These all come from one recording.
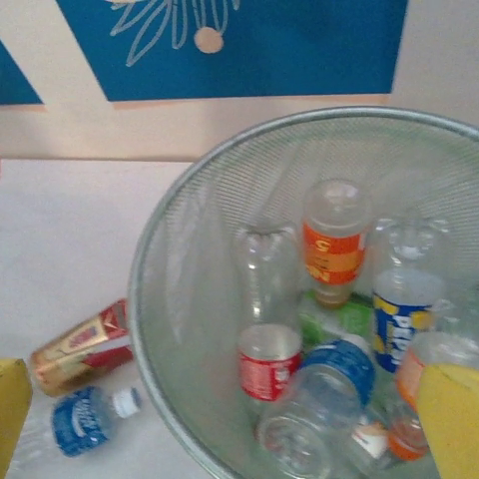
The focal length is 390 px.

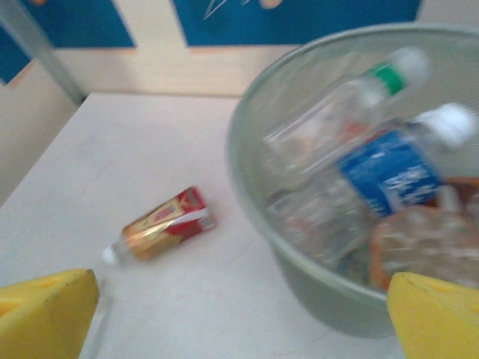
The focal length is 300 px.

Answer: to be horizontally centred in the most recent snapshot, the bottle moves left.
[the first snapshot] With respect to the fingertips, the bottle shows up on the right side of the frame.
